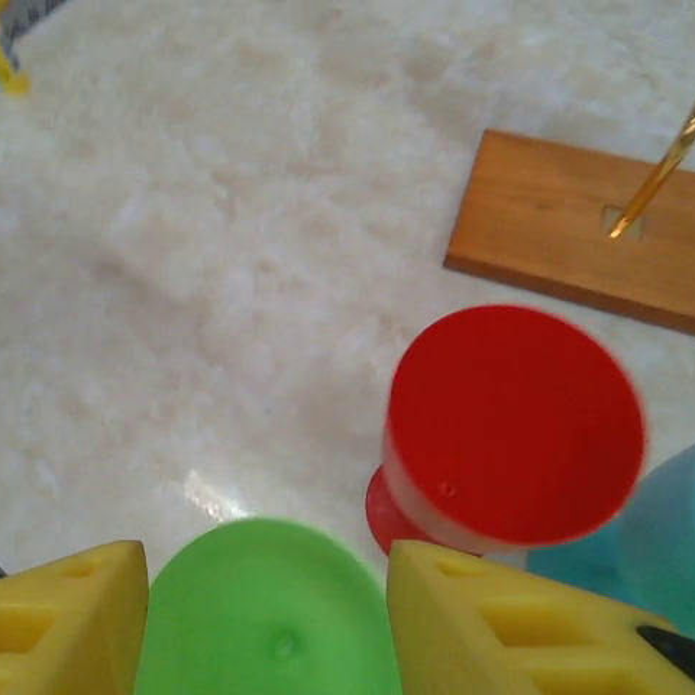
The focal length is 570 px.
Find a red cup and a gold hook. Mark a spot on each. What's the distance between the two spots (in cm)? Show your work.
Red cup: at (516, 442), depth ≈ 21.8 cm
Gold hook: at (671, 159), depth ≈ 32.8 cm
Offset in the image plane ≈ 20.3 cm
Depth offset = 32.8 - 21.8 = 11.0 cm
Straight-line distance = √(offset in the image plane² + depth offset²) = √(20.3² + 11.0²) = 23.1 cm
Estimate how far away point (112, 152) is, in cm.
47.8
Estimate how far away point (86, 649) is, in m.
0.064
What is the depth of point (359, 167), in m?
0.448
